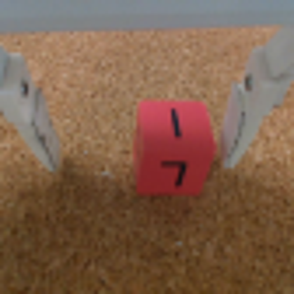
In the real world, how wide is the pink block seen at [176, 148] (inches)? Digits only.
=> 1.4
